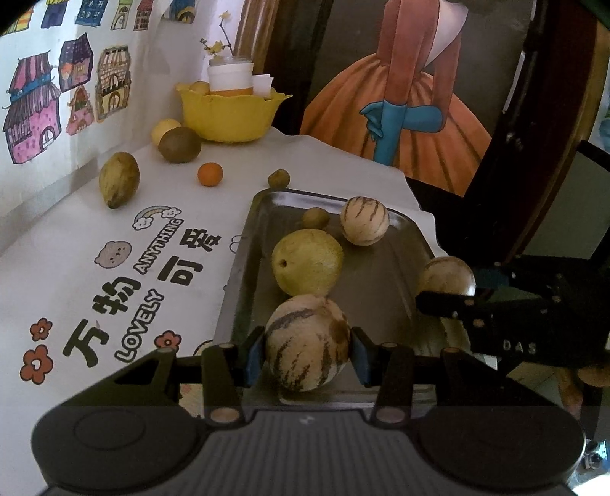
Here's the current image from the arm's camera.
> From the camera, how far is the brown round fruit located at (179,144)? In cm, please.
It's about 34.9 cm away.
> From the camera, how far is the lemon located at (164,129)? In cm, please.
It's about 36.7 cm away.
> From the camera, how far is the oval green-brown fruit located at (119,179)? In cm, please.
It's about 24.1 cm away.
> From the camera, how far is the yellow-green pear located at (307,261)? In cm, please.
It's about 19.1 cm away.
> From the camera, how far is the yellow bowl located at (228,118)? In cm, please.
It's about 40.4 cm away.
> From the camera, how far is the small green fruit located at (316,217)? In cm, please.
It's about 29.0 cm away.
